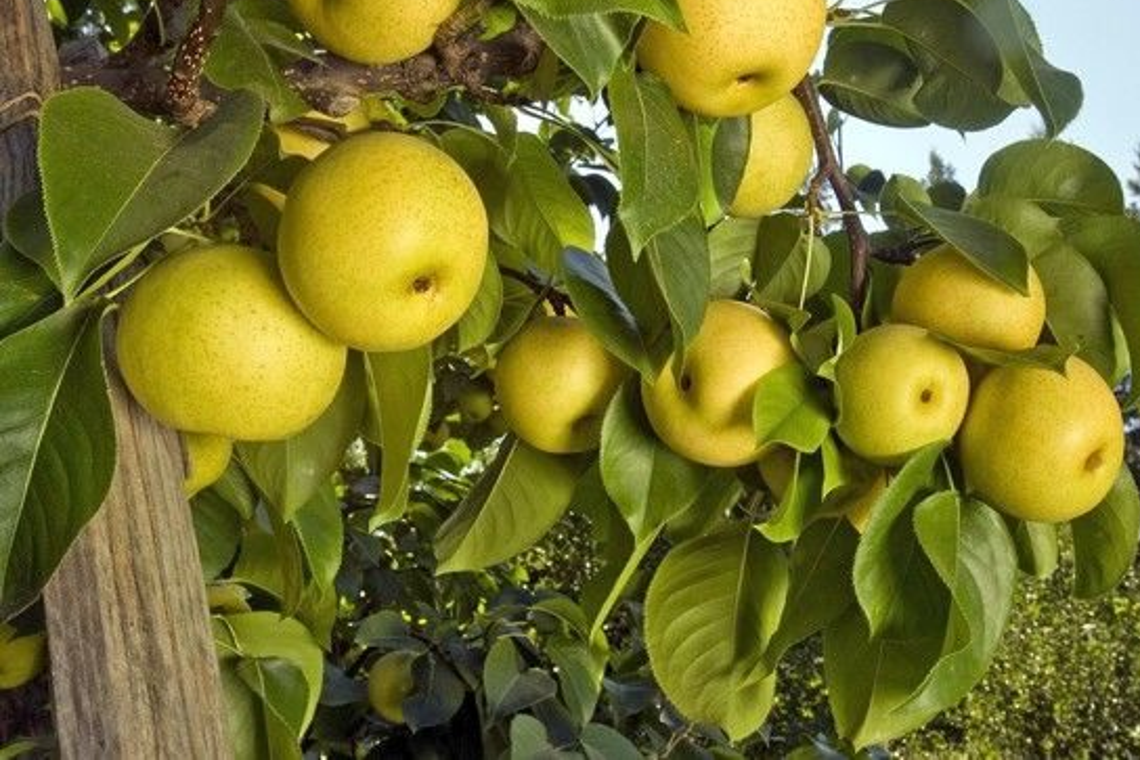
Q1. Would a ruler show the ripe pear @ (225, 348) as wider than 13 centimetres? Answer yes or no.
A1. no

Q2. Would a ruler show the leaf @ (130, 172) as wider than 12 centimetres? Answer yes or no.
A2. no

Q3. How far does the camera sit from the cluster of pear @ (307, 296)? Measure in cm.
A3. about 87.3 centimetres

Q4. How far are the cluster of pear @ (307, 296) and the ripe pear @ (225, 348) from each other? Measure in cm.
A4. about 3.6 centimetres

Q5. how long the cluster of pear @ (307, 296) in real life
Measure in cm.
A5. about 14.8 centimetres

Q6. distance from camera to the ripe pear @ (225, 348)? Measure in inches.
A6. about 34.4 inches

